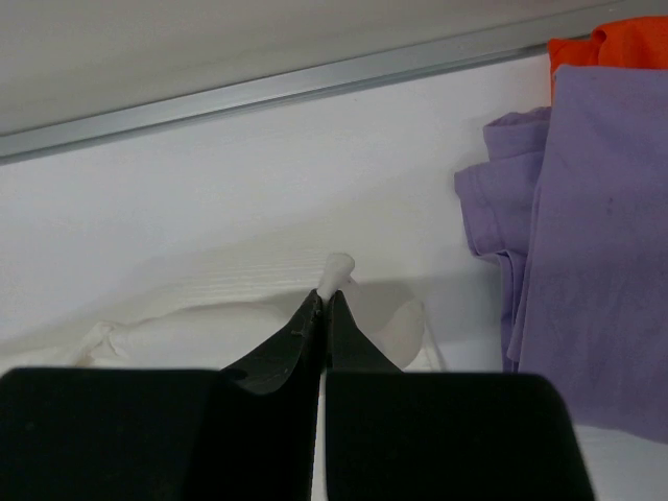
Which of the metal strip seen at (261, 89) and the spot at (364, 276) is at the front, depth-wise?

the spot at (364, 276)

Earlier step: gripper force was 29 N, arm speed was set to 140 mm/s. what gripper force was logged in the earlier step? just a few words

29 N

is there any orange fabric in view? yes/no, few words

Yes, there's some orange fabric.

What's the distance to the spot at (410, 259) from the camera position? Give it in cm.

approximately 30 centimetres

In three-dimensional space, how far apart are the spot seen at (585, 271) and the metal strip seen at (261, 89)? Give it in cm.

approximately 28 centimetres

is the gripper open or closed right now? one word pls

Closed

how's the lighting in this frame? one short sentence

The lighting is a bit dim, with soft shadows on the white surface.

